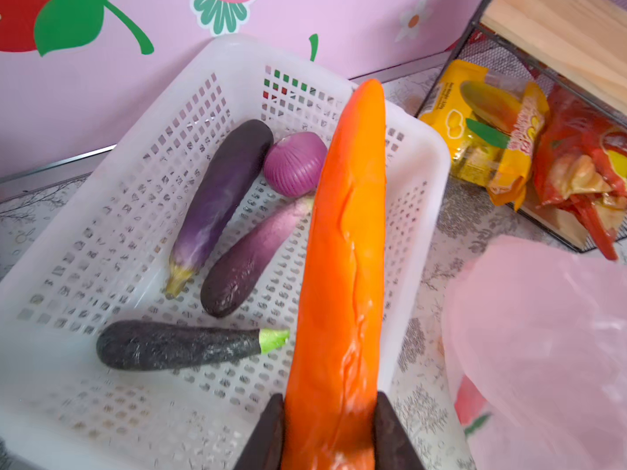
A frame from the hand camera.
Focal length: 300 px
**Question:** Check whether the distance from the camera to the white basket at <56, 373> exceeds 400 mm. (Y/N)
**Answer:** N

**Question:** Could you estimate how far the carrot at <344, 236> is from the camera (mm)? Reply in plain English.
**Answer:** The carrot at <344, 236> sits about 77 mm away.

**Question:** distance camera the spot at <503, 84>
In mm, please. Reply in plain English.
**Answer:** Somewhere near 344 mm.

